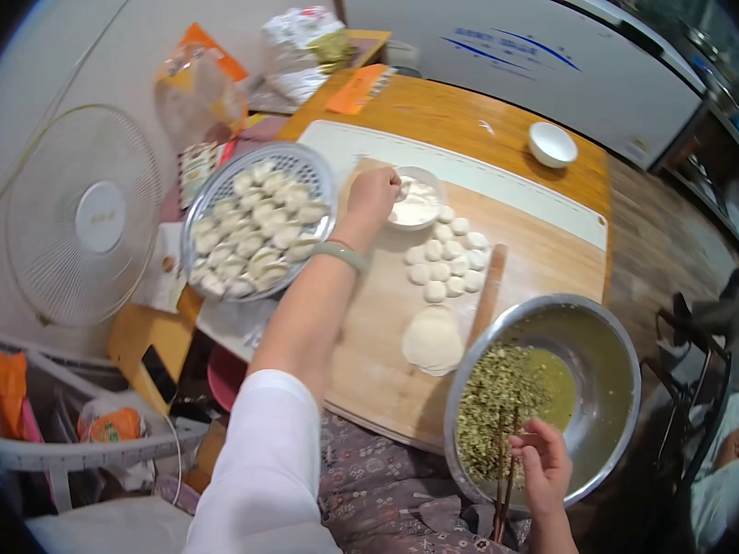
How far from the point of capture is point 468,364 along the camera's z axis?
0.34m

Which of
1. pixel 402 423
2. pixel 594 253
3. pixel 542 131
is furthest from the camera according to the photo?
pixel 542 131

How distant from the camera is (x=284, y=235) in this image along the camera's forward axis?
425 mm

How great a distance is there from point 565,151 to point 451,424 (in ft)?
2.34

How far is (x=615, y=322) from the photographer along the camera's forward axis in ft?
1.04

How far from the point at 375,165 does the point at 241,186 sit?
0.29 meters

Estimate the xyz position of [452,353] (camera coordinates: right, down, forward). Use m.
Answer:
(0.138, 0.130, 0.453)

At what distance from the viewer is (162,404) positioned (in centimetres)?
57.5

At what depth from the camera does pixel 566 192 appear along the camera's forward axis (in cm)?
54.4

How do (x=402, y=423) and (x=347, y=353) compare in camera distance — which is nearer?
(x=402, y=423)

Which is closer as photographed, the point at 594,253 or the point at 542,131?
the point at 594,253

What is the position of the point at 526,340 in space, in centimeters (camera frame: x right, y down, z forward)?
(26.5, 10.9, 42.3)

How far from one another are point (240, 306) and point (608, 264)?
816mm

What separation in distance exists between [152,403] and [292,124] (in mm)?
904

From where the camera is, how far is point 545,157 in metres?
0.52

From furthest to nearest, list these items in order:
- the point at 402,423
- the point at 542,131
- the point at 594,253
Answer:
the point at 542,131
the point at 594,253
the point at 402,423

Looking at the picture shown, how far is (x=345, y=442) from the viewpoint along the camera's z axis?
42.9cm

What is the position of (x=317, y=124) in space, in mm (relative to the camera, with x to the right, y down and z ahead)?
(-140, -405, 671)

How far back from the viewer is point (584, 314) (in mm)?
340

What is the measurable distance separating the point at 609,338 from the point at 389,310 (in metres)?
0.39

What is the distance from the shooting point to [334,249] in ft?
1.10

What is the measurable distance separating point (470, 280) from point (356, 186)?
0.847 feet

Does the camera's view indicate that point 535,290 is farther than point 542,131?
No
